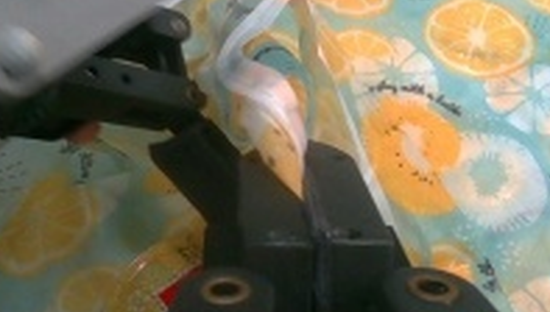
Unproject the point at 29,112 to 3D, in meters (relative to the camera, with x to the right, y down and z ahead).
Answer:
(-0.059, -0.010, 0.142)

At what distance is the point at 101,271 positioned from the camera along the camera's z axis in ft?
0.754

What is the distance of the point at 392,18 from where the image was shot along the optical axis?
30.6cm

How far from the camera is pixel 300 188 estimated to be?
9.9 cm

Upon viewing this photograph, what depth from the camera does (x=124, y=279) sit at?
206mm

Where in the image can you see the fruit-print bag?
(540, 104)

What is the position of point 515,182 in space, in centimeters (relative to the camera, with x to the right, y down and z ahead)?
(9.8, 1.1, 25.5)

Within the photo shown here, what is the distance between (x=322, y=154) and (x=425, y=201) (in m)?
0.141

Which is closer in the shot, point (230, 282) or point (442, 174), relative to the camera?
point (230, 282)

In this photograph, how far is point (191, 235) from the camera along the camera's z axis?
0.713 ft

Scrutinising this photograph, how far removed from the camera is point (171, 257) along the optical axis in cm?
21.1

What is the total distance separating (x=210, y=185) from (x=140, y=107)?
0.108ft

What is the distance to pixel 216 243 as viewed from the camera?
91mm

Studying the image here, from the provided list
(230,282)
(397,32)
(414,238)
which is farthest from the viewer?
(397,32)

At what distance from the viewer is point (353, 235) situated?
8.3 centimetres

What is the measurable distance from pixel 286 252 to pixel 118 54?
0.365 ft

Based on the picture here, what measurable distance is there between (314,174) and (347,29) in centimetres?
21.0

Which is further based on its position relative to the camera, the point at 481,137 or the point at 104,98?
the point at 481,137
